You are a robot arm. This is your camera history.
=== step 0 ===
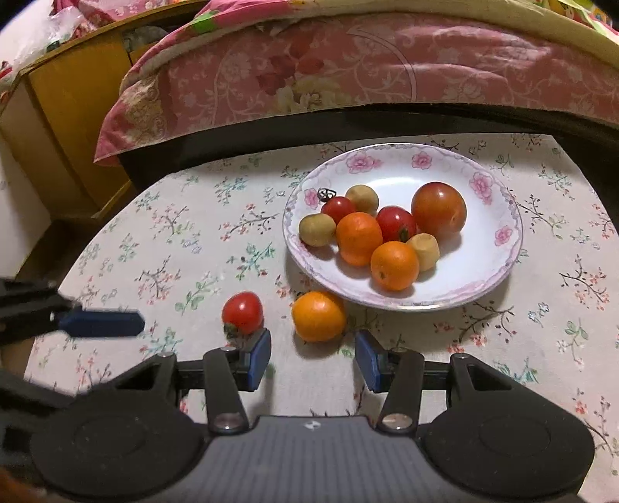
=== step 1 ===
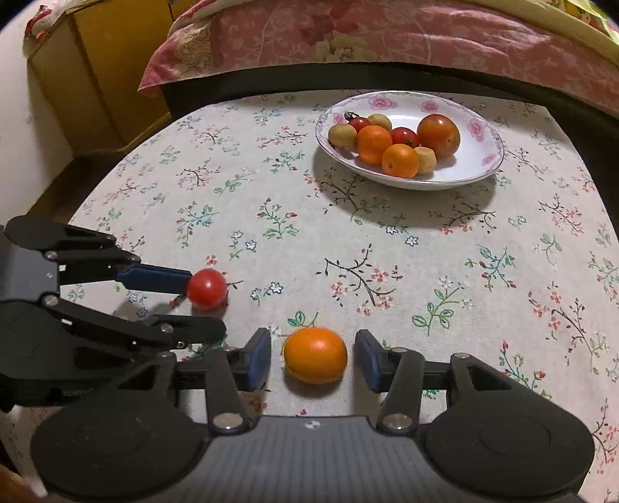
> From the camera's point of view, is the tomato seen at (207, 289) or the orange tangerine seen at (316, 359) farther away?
the tomato
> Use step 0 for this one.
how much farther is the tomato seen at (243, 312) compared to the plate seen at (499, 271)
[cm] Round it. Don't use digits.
three centimetres
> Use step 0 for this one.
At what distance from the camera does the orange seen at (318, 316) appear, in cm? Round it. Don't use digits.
seventeen centimetres
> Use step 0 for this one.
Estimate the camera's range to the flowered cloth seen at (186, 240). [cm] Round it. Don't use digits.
twenty-eight centimetres
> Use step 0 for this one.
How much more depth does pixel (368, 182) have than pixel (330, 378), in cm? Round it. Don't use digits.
nine centimetres
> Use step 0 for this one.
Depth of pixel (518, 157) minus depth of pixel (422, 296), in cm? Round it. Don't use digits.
seven centimetres
